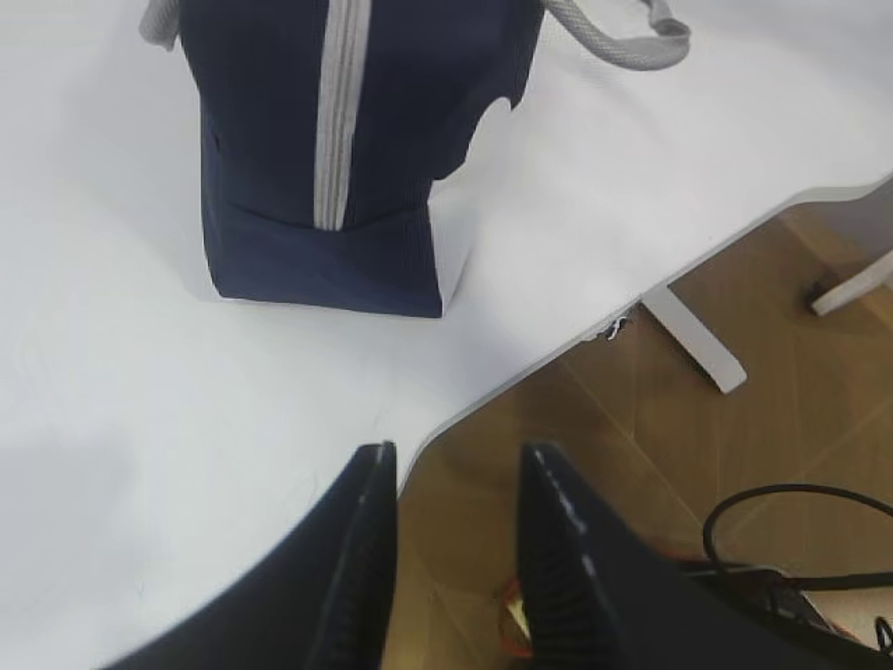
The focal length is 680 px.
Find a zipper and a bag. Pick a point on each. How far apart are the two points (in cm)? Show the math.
Zipper: pixel (345, 41), depth: about 24.9 cm
Bag: pixel (342, 105), depth: about 26.4 cm
Gap in the image plane: about 1.9 cm
Depth gap = 26.4 - 24.9 = 1.5 cm
Total distance = sqrt(gap in the image plane^2 + depth gap^2) = sqrt(1.9^2 + 1.5^2) = 2.4 cm
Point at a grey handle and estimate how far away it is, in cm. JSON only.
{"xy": [659, 52], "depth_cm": 32.9}
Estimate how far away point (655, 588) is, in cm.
7.5
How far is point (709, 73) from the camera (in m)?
0.543
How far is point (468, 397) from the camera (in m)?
0.400
